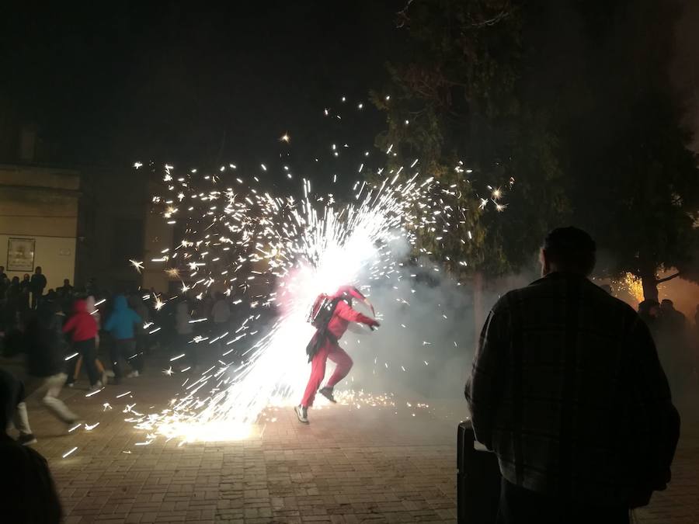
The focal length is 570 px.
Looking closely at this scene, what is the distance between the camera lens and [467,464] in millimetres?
2846

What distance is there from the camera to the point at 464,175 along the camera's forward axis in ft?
31.0

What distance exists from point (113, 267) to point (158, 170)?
5.56m

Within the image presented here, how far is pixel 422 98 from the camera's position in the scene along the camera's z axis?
10.2 meters

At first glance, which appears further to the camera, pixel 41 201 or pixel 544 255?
pixel 41 201

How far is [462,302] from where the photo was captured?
12.6 metres

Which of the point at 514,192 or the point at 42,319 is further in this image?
the point at 514,192

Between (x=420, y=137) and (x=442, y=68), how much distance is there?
1196mm

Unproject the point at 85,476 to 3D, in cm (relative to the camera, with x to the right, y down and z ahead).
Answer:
(-256, 207, 556)

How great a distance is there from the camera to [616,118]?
10.9 meters

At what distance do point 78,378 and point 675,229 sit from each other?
12.4 metres

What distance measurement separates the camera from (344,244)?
1197 cm

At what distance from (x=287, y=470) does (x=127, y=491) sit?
5.00 feet

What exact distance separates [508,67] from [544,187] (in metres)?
2.01

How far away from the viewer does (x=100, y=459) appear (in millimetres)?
6125

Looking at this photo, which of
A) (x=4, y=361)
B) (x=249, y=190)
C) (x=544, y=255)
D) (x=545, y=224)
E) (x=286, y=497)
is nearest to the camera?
(x=544, y=255)

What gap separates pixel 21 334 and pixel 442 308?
8.32m

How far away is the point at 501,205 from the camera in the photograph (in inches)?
373

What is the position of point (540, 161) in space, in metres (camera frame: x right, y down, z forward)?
(3.12, -1.65, 9.41)

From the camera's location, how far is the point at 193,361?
43.4 feet

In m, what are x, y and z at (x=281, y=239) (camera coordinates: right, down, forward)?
(-1.97, -0.65, 16.64)

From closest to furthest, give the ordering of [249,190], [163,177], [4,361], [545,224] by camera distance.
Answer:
[545,224], [4,361], [249,190], [163,177]

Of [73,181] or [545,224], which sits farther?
[73,181]
